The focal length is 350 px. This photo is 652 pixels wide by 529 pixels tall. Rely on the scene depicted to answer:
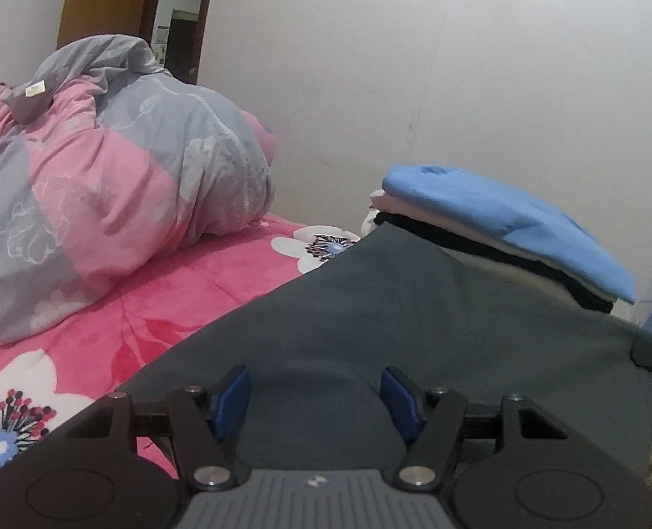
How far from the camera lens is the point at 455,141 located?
113.6 centimetres

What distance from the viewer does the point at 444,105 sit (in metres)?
1.11

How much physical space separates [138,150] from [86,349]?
28.7 cm

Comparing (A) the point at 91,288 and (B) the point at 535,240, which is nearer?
(B) the point at 535,240

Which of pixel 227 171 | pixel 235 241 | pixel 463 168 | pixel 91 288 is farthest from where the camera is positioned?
pixel 463 168

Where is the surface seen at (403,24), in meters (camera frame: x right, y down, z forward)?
(0.294, -0.906, 1.056)

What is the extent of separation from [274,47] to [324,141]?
0.53m

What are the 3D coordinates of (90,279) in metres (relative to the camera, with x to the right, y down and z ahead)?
(-0.290, 0.012, 0.361)

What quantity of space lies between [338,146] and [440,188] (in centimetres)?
113.5

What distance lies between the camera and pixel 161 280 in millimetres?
460

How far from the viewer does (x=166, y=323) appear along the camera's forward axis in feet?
1.26

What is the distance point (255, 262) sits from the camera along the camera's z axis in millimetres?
558

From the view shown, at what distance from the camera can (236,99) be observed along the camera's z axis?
5.109 ft

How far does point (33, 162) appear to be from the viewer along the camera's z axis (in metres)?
0.34

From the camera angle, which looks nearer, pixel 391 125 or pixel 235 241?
pixel 235 241

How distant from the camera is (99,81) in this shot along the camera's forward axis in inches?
18.44

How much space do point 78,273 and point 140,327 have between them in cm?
10.4

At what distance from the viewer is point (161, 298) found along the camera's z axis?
1.397 feet

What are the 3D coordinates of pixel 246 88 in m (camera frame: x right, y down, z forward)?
(-0.372, -0.859, 1.506)

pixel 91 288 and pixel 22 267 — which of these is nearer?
pixel 22 267

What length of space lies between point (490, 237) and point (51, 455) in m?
0.33

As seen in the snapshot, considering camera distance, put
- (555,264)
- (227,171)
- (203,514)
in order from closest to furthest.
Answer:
(203,514) → (555,264) → (227,171)

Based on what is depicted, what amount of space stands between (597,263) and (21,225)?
61.9 cm
